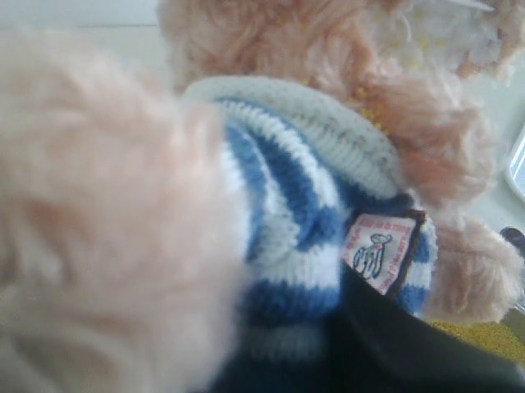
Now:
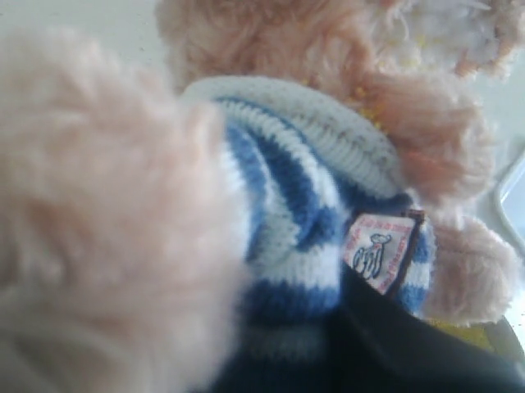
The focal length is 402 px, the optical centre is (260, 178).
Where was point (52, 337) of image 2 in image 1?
moved
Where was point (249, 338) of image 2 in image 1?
moved
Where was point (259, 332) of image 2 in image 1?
moved
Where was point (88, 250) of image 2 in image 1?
moved
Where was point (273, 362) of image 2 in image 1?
moved
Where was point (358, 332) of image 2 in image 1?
on the gripper
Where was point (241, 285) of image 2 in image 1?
moved
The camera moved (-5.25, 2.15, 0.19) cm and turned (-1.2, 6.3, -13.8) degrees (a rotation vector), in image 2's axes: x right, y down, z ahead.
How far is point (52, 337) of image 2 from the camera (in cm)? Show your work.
Match in image 1: it moved, so can't triangulate
Depth by eye ≈ 6.1 cm
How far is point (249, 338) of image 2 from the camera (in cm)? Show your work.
Match in image 1: it moved, so can't triangulate
Depth by eye ≈ 7.4 cm
